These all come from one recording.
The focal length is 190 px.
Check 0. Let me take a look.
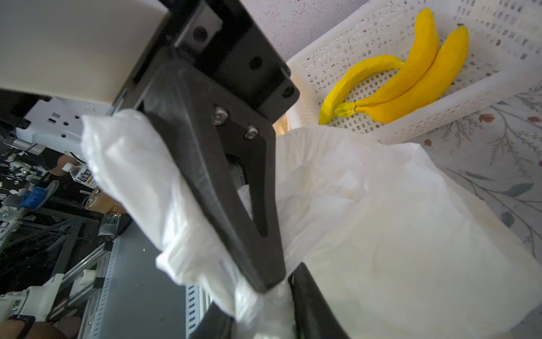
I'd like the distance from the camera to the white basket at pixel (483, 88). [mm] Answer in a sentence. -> Measured from the camera, the white basket at pixel (483, 88) is 203 mm away.
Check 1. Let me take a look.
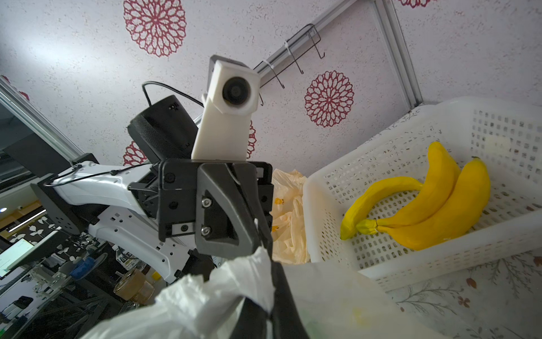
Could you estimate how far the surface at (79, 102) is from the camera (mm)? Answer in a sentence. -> The surface at (79, 102) appears at a camera distance of 593 mm.
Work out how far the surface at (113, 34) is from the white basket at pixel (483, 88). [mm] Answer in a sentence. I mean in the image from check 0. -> A straight line from the surface at (113, 34) to the white basket at pixel (483, 88) would be 320 mm long.
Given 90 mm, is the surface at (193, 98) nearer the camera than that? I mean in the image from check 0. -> yes
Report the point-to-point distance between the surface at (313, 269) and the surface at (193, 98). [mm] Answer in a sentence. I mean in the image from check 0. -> The surface at (313, 269) and the surface at (193, 98) sit about 112 mm from each other.
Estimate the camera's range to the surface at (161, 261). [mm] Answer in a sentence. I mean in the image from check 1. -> The depth of the surface at (161, 261) is 400 mm.
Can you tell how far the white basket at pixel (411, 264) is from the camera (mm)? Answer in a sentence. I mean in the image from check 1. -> The range from the camera to the white basket at pixel (411, 264) is 216 mm.
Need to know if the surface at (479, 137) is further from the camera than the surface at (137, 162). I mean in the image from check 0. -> yes
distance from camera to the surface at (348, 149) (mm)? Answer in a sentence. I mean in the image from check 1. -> The estimated depth of the surface at (348, 149) from the camera is 716 mm.
